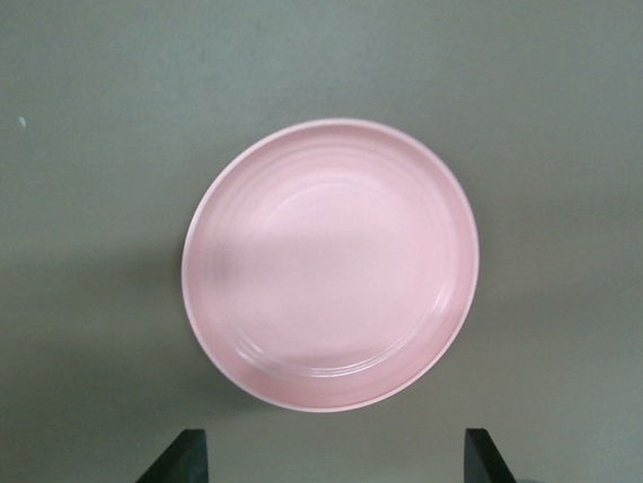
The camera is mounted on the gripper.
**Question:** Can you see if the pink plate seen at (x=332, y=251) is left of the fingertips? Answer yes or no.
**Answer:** yes

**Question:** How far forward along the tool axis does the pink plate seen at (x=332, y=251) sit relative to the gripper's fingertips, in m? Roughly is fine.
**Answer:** about 0.14 metres

